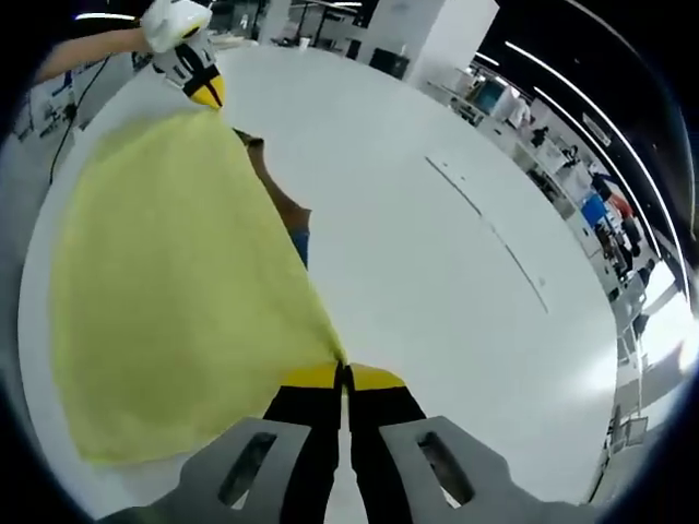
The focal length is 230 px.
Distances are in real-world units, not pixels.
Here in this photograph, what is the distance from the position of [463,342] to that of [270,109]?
0.381 m

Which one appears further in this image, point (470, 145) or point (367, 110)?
point (470, 145)

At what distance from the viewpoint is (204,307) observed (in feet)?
0.373

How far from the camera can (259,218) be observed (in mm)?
156

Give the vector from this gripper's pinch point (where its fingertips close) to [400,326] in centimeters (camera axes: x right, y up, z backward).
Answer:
(2.5, 1.3, -2.1)

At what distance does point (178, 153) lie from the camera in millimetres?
177

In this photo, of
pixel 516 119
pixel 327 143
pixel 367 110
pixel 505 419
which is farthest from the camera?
pixel 516 119

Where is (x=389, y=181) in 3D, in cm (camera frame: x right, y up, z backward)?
(4.9, 9.0, -24.2)

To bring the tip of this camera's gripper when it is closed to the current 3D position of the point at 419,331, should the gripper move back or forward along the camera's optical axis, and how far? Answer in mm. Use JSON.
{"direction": "forward", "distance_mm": 22}

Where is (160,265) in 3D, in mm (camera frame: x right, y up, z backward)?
(-122, -2, -117)

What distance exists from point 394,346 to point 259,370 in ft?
0.273

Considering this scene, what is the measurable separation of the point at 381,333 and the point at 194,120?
1.067 feet

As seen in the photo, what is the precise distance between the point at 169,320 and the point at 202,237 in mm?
61

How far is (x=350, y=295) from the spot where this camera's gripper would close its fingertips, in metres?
0.042

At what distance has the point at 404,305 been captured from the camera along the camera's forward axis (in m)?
0.159

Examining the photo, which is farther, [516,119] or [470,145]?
[516,119]

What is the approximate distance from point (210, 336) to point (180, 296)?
3.3 cm

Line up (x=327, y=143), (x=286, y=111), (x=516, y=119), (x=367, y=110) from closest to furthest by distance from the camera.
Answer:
1. (x=327, y=143)
2. (x=286, y=111)
3. (x=367, y=110)
4. (x=516, y=119)

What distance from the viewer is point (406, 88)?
0.709 m

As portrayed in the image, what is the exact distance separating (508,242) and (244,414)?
0.339m

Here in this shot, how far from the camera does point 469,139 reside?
0.512 meters

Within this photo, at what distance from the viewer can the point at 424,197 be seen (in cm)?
24.6

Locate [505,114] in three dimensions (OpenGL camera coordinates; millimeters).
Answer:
(1532, 1431, -1470)

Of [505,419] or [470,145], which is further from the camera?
[470,145]

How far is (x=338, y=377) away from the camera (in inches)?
3.84

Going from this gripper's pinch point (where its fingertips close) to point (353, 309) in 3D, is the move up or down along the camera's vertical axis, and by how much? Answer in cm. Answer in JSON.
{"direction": "up", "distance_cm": 2.6}

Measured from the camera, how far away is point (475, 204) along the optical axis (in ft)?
0.925
